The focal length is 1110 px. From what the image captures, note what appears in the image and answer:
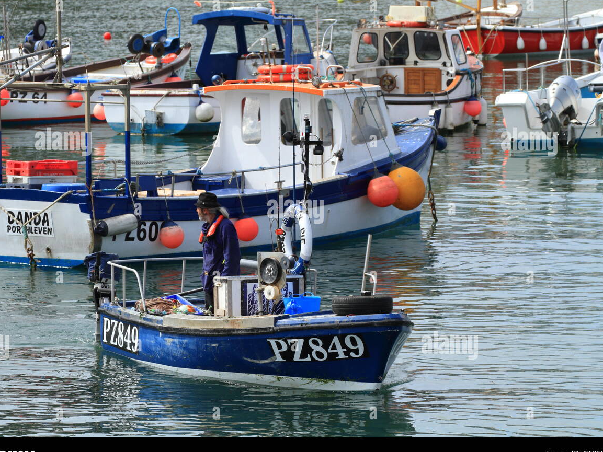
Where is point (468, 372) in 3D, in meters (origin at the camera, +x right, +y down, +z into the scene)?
(1.74, 1.52, 11.51)

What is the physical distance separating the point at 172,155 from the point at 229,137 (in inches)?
343

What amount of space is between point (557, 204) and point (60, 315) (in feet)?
34.7

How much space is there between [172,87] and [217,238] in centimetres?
2101

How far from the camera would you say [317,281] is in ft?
48.7

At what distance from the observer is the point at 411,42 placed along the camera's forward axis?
29.2 metres

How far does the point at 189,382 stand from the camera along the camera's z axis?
11.2 m

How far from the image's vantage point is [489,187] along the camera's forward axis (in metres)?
22.5

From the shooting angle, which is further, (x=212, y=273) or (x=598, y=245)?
(x=598, y=245)

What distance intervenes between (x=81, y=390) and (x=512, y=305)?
575cm

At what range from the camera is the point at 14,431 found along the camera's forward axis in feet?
32.6

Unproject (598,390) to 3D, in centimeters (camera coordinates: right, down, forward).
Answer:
(293, 162, 1094)

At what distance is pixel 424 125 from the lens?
21.5 meters

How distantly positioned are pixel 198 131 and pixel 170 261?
1415 cm

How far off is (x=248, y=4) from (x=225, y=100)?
4993 cm

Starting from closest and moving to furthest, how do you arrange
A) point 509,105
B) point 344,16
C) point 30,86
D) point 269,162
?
point 30,86
point 269,162
point 509,105
point 344,16

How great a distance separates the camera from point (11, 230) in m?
16.1

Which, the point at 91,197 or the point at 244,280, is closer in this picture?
the point at 244,280

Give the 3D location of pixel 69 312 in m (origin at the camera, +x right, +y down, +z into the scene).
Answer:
(-2.92, 1.08, 13.88)

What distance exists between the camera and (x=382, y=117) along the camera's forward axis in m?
18.6

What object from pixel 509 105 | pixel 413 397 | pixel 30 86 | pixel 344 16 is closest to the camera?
pixel 413 397

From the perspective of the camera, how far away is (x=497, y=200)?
21.1 m

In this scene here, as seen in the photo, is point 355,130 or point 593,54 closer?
point 355,130
